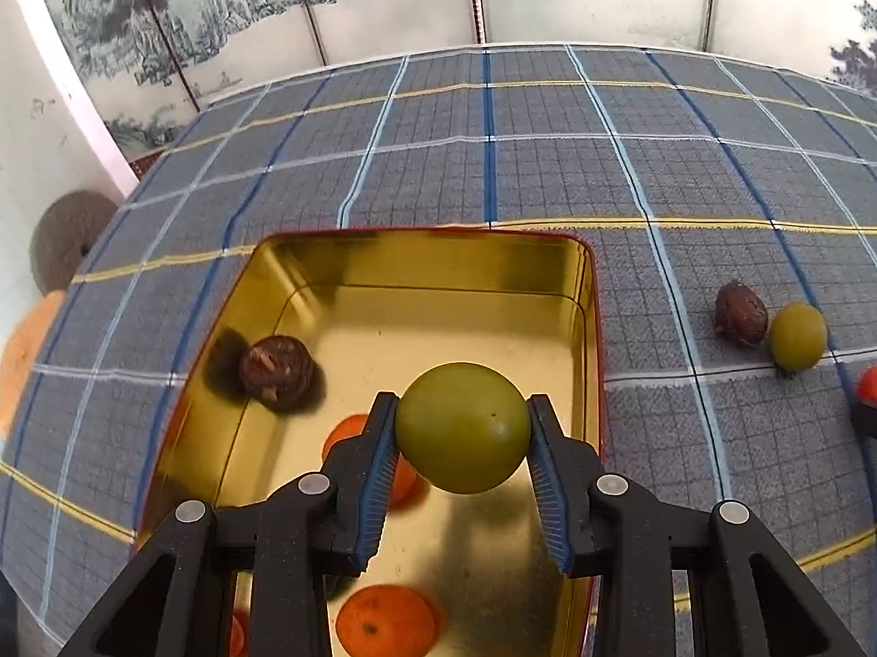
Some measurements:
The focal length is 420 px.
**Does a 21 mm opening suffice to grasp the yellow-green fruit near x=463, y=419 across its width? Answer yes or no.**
no

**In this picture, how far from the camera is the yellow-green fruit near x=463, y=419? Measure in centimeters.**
9.6

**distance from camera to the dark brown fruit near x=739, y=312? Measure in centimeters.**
17.6

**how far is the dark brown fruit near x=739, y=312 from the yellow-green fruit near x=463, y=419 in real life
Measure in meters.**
0.162

